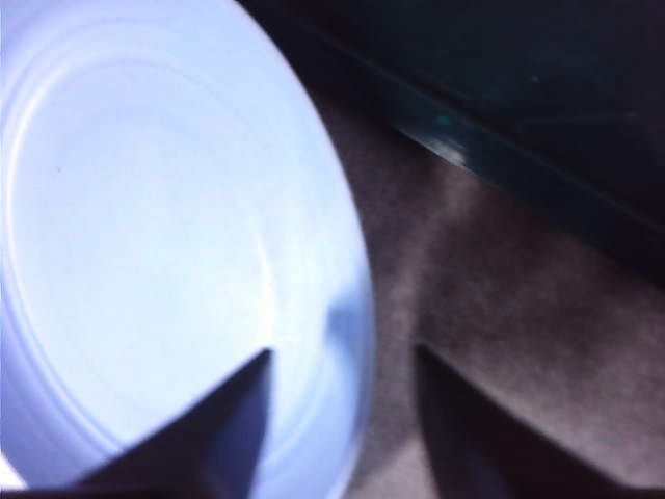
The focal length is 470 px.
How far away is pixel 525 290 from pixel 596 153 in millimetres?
35

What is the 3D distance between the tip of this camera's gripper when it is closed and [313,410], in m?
0.021

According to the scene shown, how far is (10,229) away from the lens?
172mm

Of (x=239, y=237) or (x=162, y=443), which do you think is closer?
(x=162, y=443)

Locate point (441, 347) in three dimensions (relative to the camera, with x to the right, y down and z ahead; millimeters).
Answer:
(27, 27, 126)

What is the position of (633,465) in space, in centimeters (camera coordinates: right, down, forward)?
(6.8, 5.1, 11.0)

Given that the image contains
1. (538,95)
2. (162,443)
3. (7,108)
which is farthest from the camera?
(7,108)

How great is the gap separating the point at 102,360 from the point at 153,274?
43 millimetres

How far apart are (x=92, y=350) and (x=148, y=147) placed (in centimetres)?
7.8

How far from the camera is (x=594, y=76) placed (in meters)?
0.096

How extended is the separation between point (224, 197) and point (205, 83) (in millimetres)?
31

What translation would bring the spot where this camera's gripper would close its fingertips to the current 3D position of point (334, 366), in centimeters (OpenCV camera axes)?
(-0.3, 0.3, 0.6)

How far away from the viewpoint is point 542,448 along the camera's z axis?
74mm

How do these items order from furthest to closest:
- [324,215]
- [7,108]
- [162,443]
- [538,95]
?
1. [7,108]
2. [324,215]
3. [538,95]
4. [162,443]

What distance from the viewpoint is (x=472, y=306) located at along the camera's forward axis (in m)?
0.120

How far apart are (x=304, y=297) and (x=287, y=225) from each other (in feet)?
0.068

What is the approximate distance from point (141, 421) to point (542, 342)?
0.436 ft

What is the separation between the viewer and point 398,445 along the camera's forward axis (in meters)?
0.137

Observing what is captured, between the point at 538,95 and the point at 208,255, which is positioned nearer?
the point at 538,95

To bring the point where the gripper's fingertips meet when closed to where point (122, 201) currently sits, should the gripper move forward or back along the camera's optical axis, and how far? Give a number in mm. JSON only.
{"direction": "forward", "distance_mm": 25}

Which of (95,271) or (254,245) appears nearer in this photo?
(254,245)

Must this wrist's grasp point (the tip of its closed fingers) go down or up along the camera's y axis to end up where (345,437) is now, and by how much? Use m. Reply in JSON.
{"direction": "down", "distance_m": 0.024}

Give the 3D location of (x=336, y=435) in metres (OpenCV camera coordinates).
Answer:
(-0.001, 0.053, 0.133)

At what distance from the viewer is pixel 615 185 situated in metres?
0.098

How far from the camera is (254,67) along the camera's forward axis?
122mm

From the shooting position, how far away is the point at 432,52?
0.109m

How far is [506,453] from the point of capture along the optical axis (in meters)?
0.073
